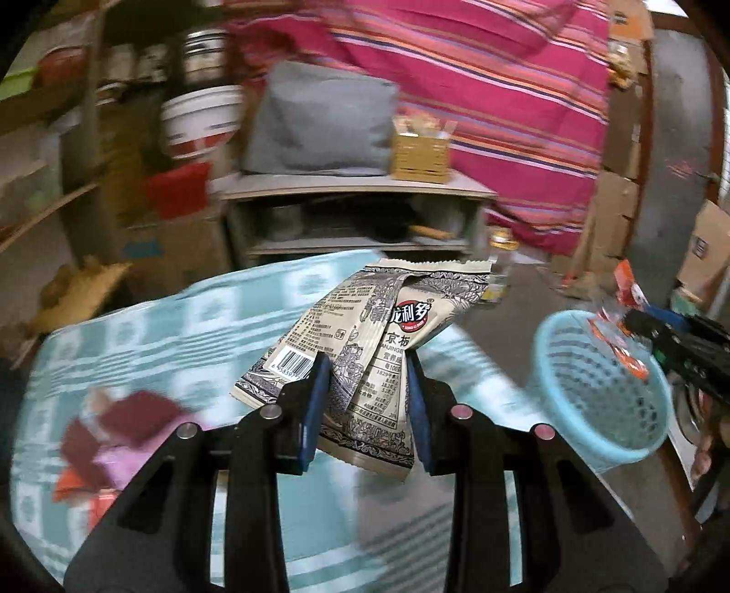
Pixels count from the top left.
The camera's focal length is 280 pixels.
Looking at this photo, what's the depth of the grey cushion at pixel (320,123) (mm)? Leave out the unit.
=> 677
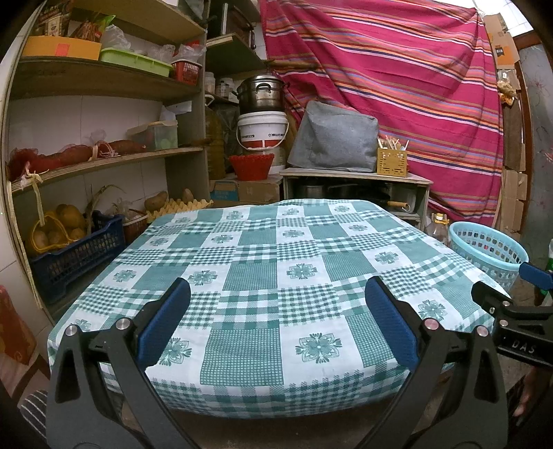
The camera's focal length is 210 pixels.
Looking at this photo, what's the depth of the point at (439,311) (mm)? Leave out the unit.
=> 198
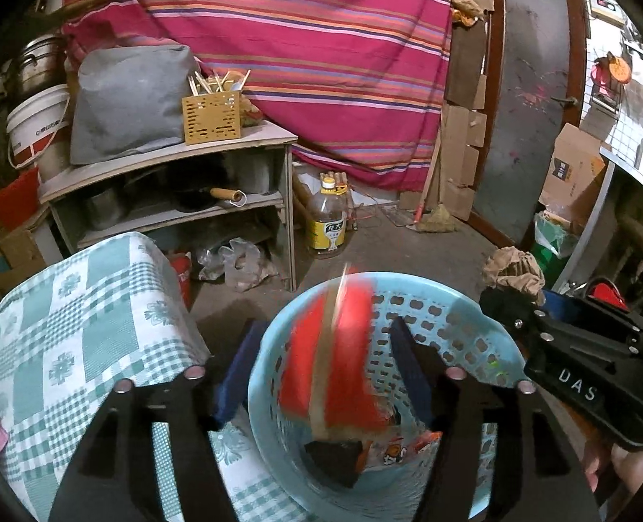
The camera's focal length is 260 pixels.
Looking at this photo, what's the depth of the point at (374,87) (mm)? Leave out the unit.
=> 935
